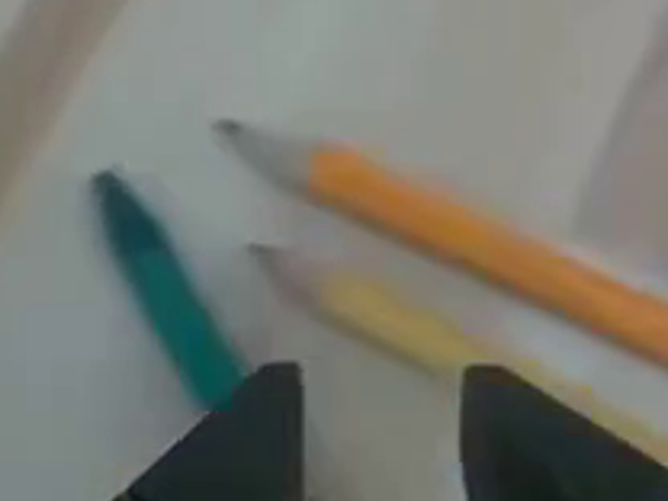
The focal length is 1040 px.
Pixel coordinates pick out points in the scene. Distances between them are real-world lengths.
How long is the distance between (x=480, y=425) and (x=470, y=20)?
8.4cm

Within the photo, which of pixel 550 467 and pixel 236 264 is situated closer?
pixel 550 467

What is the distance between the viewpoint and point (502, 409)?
0.308 feet

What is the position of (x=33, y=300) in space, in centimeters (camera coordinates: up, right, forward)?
(-0.7, -4.4, 14.9)

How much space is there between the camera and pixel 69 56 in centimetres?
15.5

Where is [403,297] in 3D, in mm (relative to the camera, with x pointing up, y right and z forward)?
(-7, 10, 155)

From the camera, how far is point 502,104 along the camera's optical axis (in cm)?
16.1

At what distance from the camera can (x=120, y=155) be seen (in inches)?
6.04

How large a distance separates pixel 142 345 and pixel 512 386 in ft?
0.219

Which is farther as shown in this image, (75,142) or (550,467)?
(75,142)

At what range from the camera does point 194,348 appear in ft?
0.483

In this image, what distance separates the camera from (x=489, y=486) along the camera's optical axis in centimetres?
9.4

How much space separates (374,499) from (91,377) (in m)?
0.044

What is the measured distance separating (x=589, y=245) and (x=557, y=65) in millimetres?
28

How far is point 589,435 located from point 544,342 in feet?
0.227

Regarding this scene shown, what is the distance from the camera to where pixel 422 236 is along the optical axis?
155 millimetres

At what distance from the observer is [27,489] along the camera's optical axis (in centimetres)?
14.5

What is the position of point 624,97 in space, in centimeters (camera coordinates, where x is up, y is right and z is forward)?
(2.4, 4.5, 16.3)

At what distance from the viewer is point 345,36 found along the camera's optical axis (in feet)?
0.524
